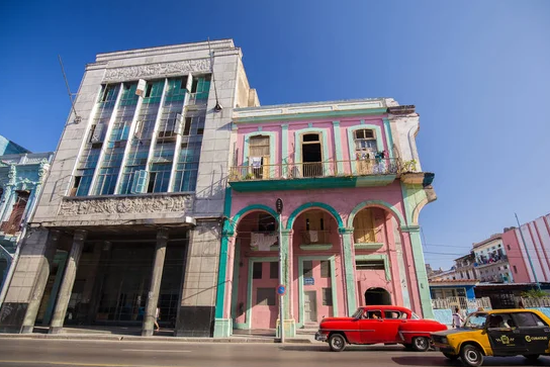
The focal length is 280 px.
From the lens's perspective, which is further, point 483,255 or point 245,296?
point 483,255

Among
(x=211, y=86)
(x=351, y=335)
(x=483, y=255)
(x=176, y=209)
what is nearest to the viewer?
(x=351, y=335)

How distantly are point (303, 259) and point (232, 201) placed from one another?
5924mm

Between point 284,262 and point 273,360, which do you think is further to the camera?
point 284,262

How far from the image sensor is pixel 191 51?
21.8 m

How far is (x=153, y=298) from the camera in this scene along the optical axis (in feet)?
49.1

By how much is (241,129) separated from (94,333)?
1432cm

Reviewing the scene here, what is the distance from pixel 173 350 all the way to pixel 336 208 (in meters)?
10.1

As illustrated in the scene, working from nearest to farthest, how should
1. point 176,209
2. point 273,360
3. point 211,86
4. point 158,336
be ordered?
1. point 273,360
2. point 158,336
3. point 176,209
4. point 211,86

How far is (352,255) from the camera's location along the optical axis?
1445 centimetres

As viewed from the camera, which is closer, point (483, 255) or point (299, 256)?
point (299, 256)

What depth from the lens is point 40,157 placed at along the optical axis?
20145mm

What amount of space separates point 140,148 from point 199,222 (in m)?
7.63

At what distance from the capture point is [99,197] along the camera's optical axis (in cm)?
1776

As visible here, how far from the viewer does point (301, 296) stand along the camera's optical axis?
666 inches

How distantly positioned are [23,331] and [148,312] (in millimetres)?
6930

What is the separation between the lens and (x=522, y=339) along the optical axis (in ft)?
23.2

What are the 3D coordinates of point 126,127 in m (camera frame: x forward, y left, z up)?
(20.22, 10.63, 4.00)

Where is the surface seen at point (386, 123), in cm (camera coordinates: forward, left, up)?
(1751, -716, 381)

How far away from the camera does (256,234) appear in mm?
17149

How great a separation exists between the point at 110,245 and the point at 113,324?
533cm

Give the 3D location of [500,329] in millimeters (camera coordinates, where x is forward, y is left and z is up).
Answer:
(7168, -6027, -3880)

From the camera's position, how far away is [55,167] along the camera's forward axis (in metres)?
19.3
